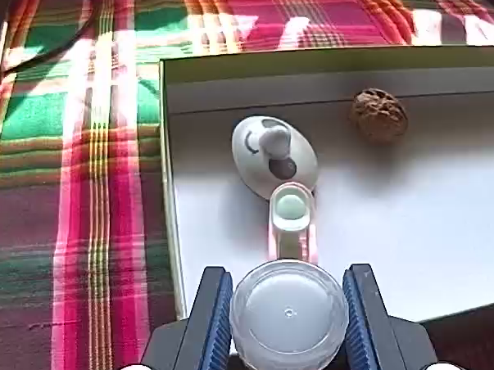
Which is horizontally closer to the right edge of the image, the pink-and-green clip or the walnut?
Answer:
the walnut
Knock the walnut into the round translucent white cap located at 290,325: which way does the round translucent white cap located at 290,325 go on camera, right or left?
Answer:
left
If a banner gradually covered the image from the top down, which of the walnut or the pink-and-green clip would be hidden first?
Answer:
the walnut
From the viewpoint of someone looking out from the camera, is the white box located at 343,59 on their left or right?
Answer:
right
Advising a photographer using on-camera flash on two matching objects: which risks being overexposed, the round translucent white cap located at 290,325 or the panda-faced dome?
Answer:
the round translucent white cap
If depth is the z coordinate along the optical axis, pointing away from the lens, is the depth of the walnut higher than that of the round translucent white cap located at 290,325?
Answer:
yes
